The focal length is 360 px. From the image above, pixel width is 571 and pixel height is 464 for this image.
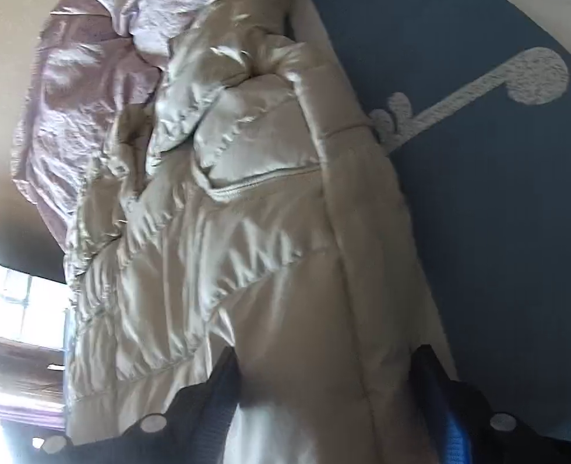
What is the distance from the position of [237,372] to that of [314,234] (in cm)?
5.4

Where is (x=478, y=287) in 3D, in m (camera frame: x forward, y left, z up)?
(0.113, -0.068, -0.019)

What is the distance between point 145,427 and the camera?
0.074 m

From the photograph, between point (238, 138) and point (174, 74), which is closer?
point (238, 138)

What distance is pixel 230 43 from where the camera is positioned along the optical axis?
0.764 ft

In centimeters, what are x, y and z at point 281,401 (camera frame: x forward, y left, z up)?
(10.3, 0.2, -5.3)

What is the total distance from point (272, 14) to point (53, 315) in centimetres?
425.2

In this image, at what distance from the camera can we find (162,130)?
0.937ft

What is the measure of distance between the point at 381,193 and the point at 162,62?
52.0 centimetres

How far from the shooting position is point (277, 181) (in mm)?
154

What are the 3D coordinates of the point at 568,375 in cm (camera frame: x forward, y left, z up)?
(7.9, -8.7, -4.3)

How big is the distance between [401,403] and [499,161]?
0.320ft

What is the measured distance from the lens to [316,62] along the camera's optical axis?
188 millimetres

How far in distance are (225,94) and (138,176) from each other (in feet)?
0.511

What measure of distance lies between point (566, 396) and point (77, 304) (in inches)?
20.18

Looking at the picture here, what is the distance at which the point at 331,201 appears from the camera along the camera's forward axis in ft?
0.413

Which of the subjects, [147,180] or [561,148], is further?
[147,180]

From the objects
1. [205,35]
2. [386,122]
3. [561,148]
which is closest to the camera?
[561,148]

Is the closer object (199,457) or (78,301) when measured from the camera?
(199,457)

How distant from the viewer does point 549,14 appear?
113mm

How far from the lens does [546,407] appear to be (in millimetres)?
81

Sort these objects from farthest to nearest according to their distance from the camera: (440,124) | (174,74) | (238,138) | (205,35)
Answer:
(174,74), (205,35), (238,138), (440,124)

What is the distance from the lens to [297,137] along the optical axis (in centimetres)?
15.8
